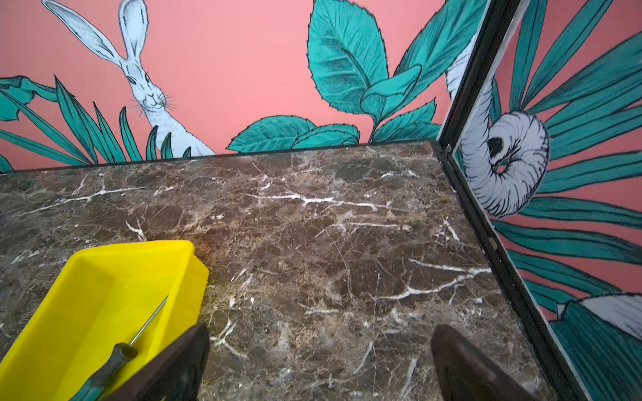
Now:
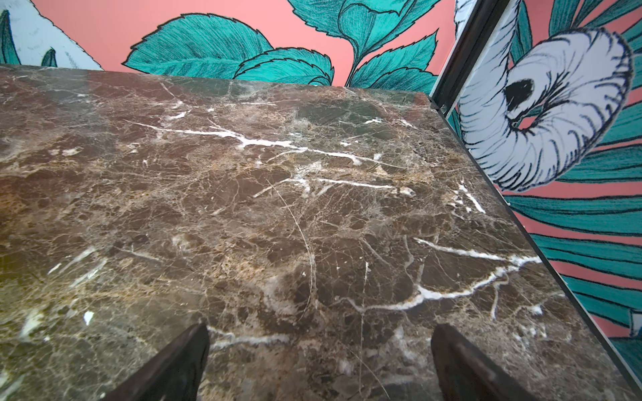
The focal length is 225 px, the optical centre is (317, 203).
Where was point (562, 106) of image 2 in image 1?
[518, 162]
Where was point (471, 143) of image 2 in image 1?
[470, 177]
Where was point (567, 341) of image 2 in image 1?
[493, 317]
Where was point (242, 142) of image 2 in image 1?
[304, 201]
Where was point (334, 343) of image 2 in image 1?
[360, 313]
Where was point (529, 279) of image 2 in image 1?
[479, 282]
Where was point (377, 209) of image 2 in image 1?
[386, 241]
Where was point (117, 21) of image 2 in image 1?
[226, 129]
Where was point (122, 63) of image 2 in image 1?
[226, 148]
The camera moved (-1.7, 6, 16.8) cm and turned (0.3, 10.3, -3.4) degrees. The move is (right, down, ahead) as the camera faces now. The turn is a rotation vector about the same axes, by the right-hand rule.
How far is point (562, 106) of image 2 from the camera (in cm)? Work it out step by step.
Same point in image 1: (518, 162)
Lens distortion: small
Corrected for the turn = (518, 162) rotated by (-0.3, -10.3, 3.4) degrees = (456, 178)
Parallax in x = 456 − 562 = -106 px
Pixels from centre = 456 − 317 = 139 px
Depth = (focal length × move right − pixels from centre × move ahead) / parallax = (225 × (-1.7) − 139 × 16.8) / (-106) = (-382.5 − 2335.2) / (-106) = -2717.7 / (-106) = 25.6 cm
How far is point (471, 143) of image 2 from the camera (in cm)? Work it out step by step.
Same point in image 1: (470, 177)
Lens distortion: small
Corrected for the turn = (470, 177) rotated by (-0.3, -10.3, 3.4) degrees = (418, 188)
Parallax in x = 418 − 471 = -53 px
Pixels from centre = 418 − 317 = 101 px
Depth = (focal length × move right − pixels from centre × move ahead) / parallax = (225 × (-1.7) − 101 × 16.8) / (-53) = (-382.5 − 1696.8) / (-53) = -2079.3 / (-53) = 39.2 cm
